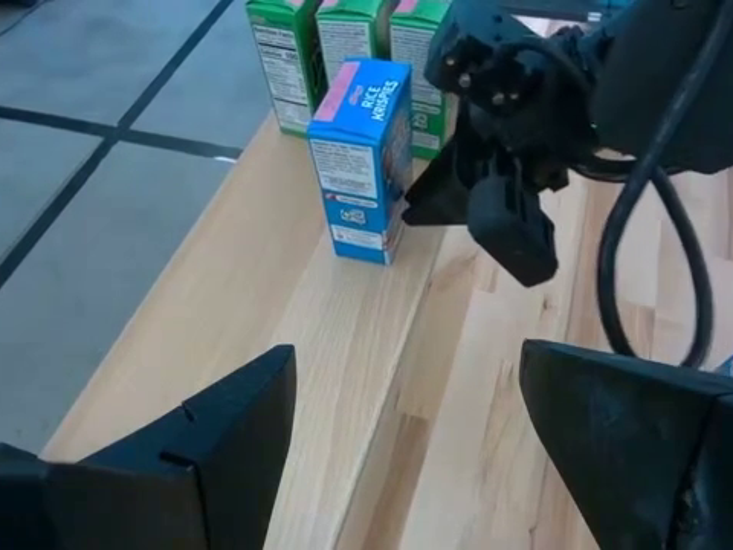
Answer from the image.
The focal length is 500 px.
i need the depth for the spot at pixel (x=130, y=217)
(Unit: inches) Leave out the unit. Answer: 69.2
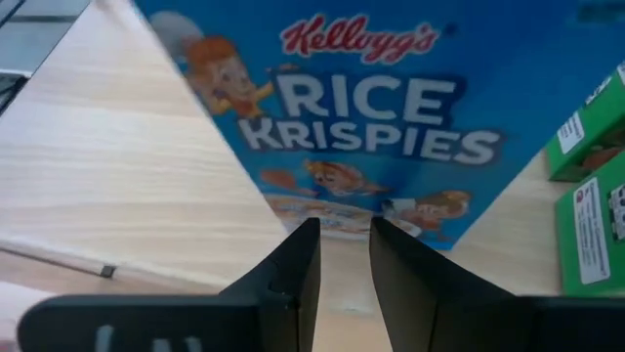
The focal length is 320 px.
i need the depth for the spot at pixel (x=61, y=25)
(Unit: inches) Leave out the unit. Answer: 9.8
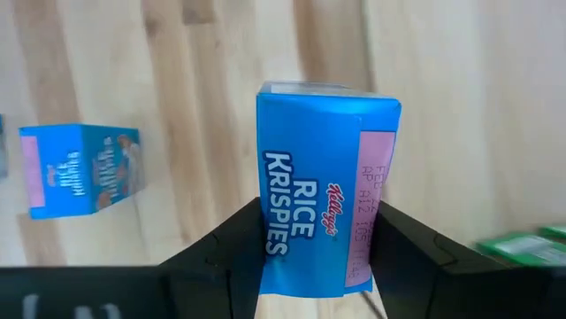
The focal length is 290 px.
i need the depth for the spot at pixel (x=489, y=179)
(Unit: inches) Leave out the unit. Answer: 9.1
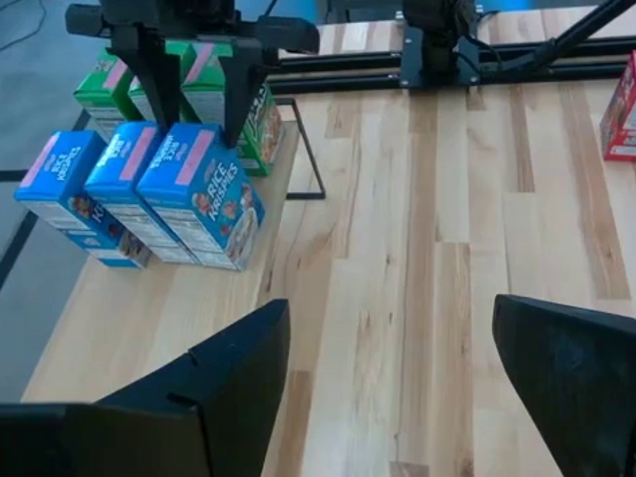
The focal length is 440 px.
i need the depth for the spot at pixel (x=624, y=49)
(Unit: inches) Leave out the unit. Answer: 25.3
